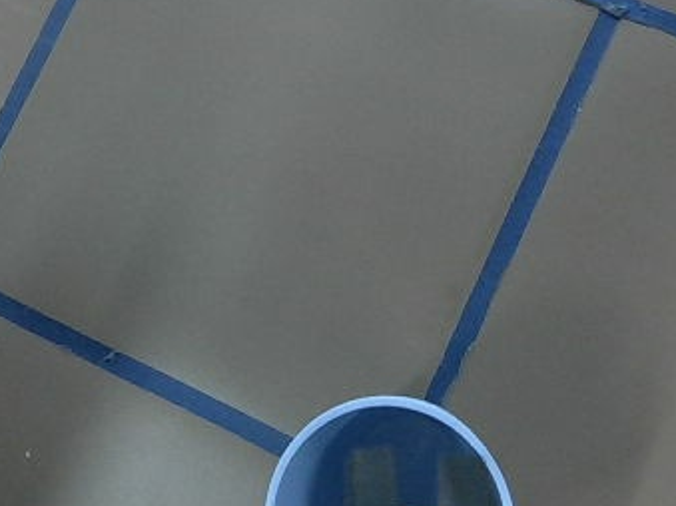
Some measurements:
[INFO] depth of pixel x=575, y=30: 40.6 cm
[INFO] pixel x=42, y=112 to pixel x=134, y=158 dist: 5.3 cm
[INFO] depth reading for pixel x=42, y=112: 44.2 cm
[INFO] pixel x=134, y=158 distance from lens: 43.3 cm
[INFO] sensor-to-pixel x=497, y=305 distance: 40.1 cm
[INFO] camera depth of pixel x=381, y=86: 41.8 cm
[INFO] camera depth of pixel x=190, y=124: 43.0 cm
